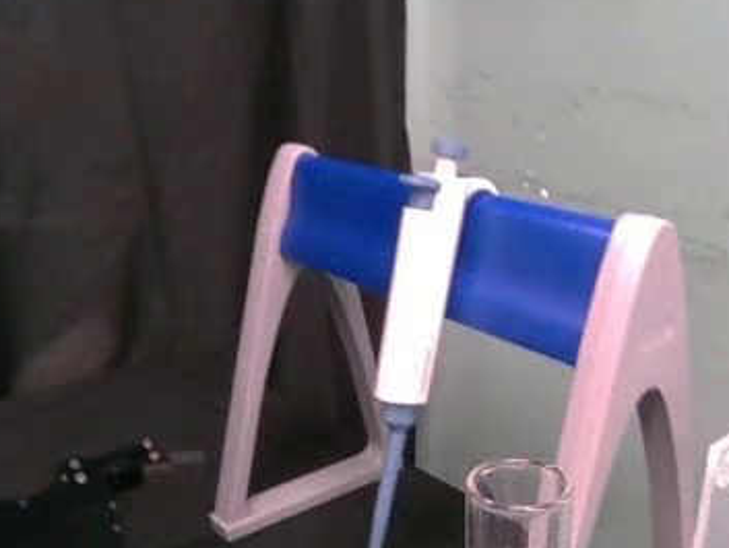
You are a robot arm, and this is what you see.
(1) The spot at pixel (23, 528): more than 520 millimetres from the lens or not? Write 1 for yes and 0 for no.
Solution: 0
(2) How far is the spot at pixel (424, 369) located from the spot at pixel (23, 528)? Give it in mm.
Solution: about 217 millimetres
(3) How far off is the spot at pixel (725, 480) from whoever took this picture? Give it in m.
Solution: about 0.326 metres
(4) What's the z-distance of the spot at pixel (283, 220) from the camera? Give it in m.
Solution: about 0.559 metres
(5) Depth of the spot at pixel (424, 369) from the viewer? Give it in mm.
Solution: about 431 millimetres
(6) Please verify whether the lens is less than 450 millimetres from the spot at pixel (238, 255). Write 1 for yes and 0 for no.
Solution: 0
